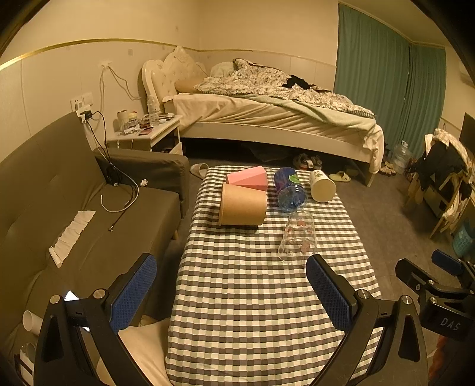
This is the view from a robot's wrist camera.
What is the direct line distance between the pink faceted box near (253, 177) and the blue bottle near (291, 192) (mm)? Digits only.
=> 100
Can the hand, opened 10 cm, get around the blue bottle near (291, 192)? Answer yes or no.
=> yes
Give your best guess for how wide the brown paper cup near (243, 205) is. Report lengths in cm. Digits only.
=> 8.7
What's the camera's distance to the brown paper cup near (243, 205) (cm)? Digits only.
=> 34.2
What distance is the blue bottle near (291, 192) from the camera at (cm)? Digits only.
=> 39.4
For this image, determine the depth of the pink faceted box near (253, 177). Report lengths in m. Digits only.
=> 0.439
